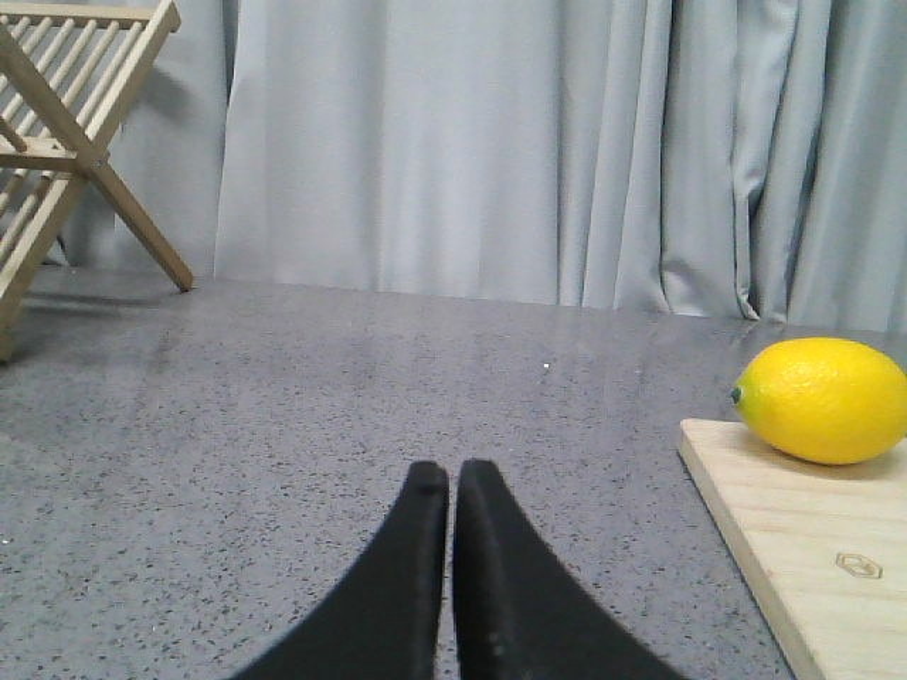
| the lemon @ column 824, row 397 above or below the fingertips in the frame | above |
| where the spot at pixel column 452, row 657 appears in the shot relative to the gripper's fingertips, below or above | below |
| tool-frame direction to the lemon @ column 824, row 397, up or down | down |
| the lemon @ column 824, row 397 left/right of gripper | right |
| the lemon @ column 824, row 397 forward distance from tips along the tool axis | 205 mm |
